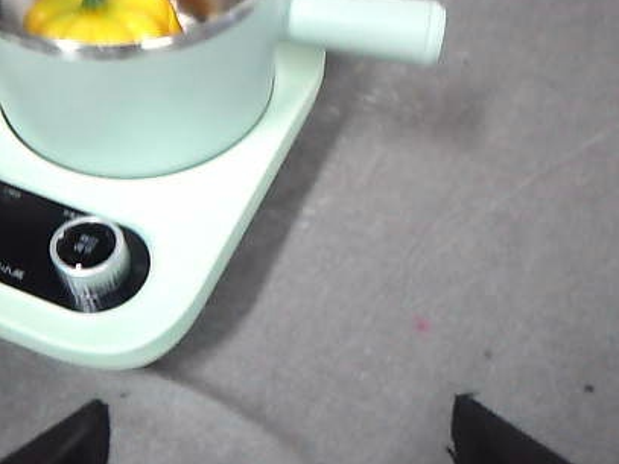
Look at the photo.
the steamer located at (146, 99) lateral offset from jaws: 6 cm left
the pumpkin located at (102, 5) left-right relation to gripper: Left
the steamer located at (146, 99) forward offset from the gripper tips along the approach axis: 21 cm
